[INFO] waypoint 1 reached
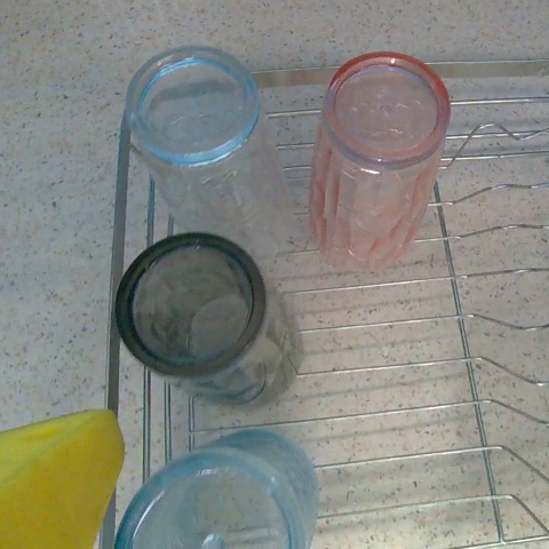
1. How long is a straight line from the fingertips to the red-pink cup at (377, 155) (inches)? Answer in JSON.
{"estimate_in": 5.7}
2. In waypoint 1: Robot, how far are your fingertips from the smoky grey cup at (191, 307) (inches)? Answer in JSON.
{"estimate_in": 4.2}
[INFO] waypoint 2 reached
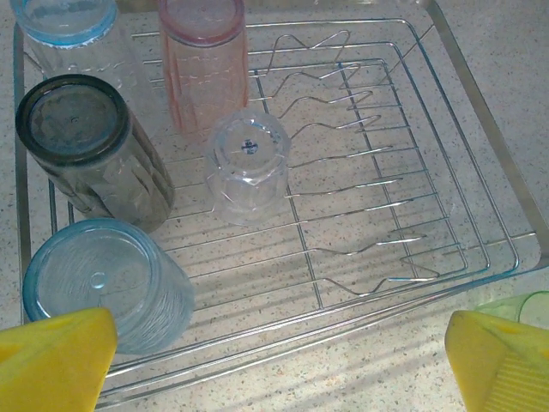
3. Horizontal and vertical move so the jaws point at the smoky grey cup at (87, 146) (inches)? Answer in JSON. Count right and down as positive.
{"right_in": -4.4, "down_in": -0.7}
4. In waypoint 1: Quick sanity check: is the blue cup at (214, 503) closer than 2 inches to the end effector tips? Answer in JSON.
{"estimate": false}
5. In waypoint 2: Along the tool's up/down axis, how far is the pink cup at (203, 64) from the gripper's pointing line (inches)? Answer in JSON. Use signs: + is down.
{"down_in": -2.1}
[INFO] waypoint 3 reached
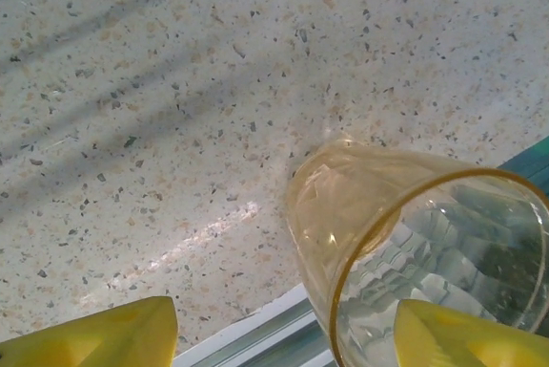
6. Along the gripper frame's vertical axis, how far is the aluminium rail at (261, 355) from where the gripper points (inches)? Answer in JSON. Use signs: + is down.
{"down_in": 3.4}
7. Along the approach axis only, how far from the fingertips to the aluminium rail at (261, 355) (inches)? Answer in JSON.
{"estimate_in": 2.2}
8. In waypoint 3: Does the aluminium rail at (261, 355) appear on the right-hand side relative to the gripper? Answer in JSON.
{"estimate": false}
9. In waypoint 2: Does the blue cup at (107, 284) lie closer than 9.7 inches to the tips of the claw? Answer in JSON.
{"estimate": true}
